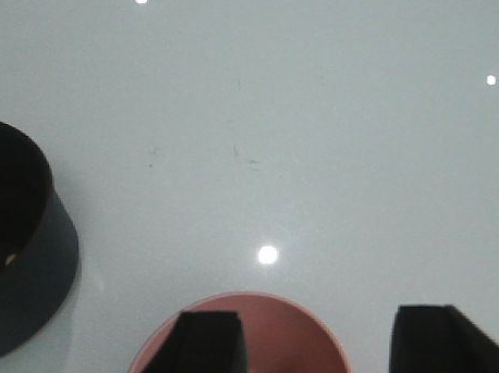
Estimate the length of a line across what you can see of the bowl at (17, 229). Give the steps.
Actual span ≈ 15.3 cm
Edges: (19, 131), (19, 345)
Span in the image = 345 - 131 = 214 px
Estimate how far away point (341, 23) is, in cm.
63.2
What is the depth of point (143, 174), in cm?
48.5
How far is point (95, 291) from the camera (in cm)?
41.4
